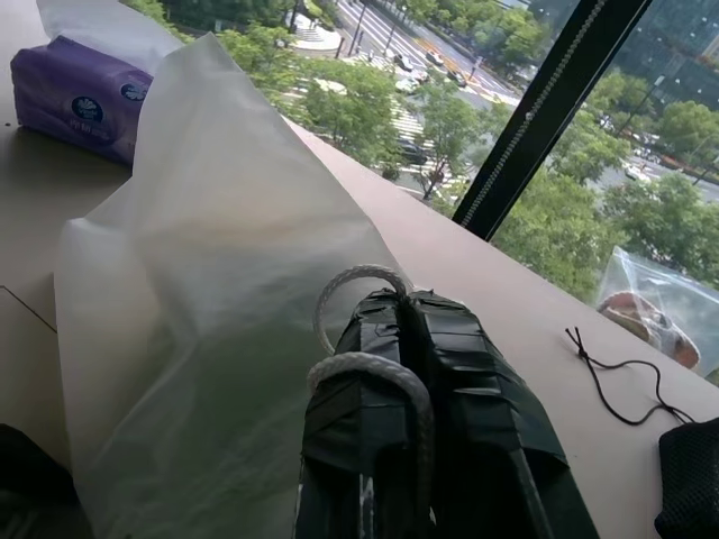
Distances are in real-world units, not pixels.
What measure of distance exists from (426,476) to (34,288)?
0.958 feet

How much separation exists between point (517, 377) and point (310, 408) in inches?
1.18

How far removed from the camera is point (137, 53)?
361mm

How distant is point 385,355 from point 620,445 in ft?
1.29

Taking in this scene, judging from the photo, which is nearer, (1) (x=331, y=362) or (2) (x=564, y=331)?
(1) (x=331, y=362)

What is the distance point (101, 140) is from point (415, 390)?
38.6 centimetres

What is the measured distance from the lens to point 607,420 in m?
0.38

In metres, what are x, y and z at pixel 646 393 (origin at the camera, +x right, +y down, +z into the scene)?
(0.283, 0.122, 0.429)

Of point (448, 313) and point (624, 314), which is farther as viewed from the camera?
point (624, 314)

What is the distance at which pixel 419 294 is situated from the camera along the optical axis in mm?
87

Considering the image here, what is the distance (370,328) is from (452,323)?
0.53 inches

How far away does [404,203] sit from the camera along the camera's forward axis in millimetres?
569

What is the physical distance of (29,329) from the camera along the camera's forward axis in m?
0.25

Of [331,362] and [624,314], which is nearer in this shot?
[331,362]

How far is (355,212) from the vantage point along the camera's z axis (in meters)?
0.14

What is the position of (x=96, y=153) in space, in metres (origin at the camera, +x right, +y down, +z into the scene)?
(-0.215, -0.095, 0.375)

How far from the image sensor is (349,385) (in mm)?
62

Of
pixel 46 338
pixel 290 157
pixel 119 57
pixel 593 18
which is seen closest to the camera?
pixel 290 157

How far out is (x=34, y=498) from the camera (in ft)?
0.60

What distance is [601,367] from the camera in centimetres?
43.9

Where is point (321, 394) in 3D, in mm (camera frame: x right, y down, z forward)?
(-4, 18, 64)

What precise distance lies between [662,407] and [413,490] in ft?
1.55

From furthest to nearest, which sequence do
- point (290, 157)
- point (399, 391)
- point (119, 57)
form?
point (119, 57) → point (290, 157) → point (399, 391)
